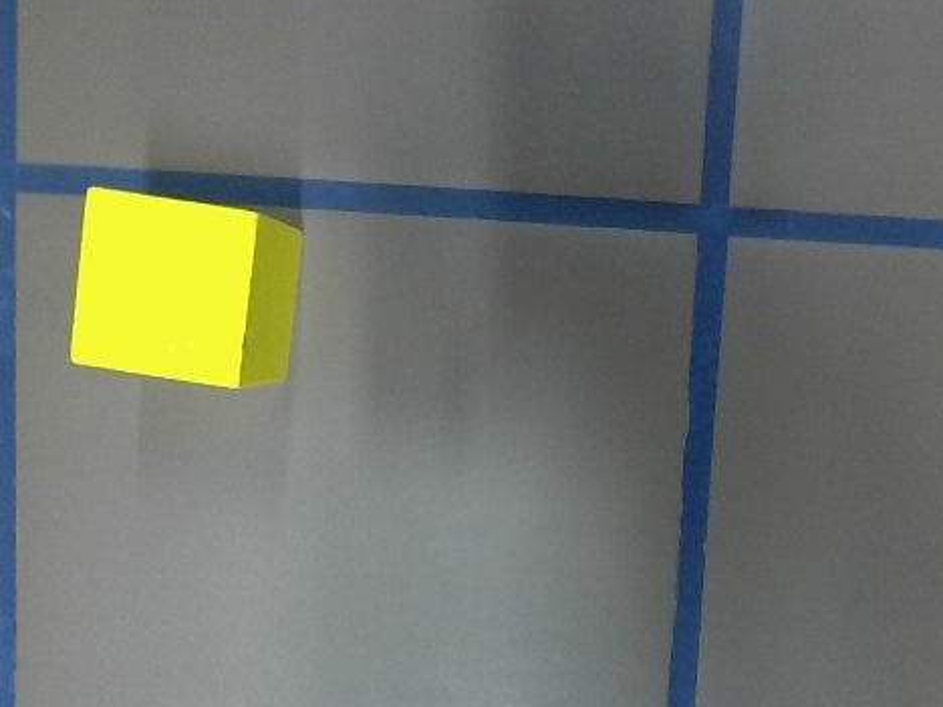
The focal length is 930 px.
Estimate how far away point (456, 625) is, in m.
0.33
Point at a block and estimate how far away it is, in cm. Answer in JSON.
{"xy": [188, 283], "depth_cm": 26.7}
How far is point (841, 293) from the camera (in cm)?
31.7
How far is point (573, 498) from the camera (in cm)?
32.4
